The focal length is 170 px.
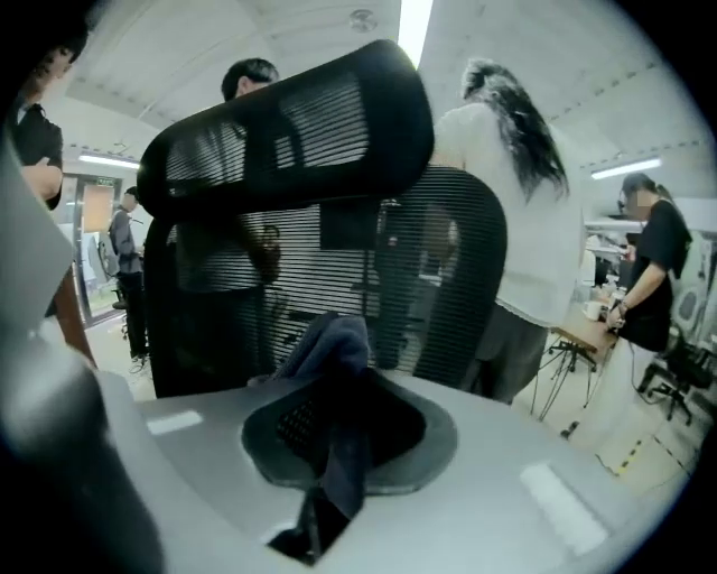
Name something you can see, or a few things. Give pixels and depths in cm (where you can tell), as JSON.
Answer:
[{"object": "dark blue cloth", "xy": [332, 370], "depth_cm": 9.2}, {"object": "mesh", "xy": [370, 280]}]

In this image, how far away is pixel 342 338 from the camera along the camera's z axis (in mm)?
93

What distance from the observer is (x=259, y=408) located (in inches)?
1.91

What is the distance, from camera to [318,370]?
0.089m
